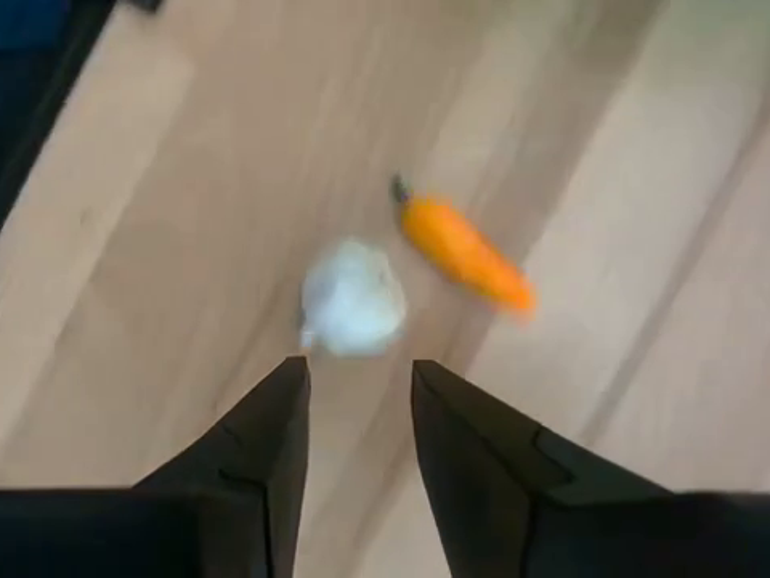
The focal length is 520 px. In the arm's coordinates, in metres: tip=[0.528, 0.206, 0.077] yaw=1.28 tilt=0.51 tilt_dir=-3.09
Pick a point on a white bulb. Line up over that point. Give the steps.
White bulb: pixel (353, 301)
Spot straight below the gripper: (383, 369)
Gap right in the image ~ -0.009 m
Gap up in the image ~ 0.022 m
Image right, in the arm's axes = (cos(yaw), sin(yaw)) = (cos(1.28), sin(1.28)) = (0.287, 0.958)
Image up, in the arm's axes = (-sin(yaw), cos(yaw)) = (-0.958, 0.287)
Move = gap right * image right + gap up * image up = -0.009 * (0.287, 0.958) + 0.022 * (-0.958, 0.287) = (-0.024, -0.002) m
New position = tip + move = (0.528, 0.206) + (-0.024, -0.002) = (0.504, 0.204) m
Length of the move = sqrt((-0.024)**2 + (-0.002)**2) = 0.024 m
Already lined up (within 0.02 m)? 0.024 >= 0.02, so no
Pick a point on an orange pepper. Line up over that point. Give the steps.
Orange pepper: pixel (467, 256)
Spot straight below the gripper: (383, 369)
Gap right in the image ~ 0.028 m
Gap up in the image ~ 0.036 m
Image right, in the arm's axes = (cos(yaw), sin(yaw)) = (cos(1.28), sin(1.28)) = (0.287, 0.958)
Image up, in the arm's axes = (-sin(yaw), cos(yaw)) = (-0.958, 0.287)
Move = gap right * image right + gap up * image up = 0.028 * (0.287, 0.958) + 0.036 * (-0.958, 0.287) = (-0.026, 0.037) m
New position = tip + move = (0.528, 0.206) + (-0.026, 0.037) = (0.502, 0.243) m
Length of the move = sqrt((-0.026)**2 + 0.037**2) = 0.045 m
Already lined up (within 0.02 m)? 0.045 >= 0.02, so no
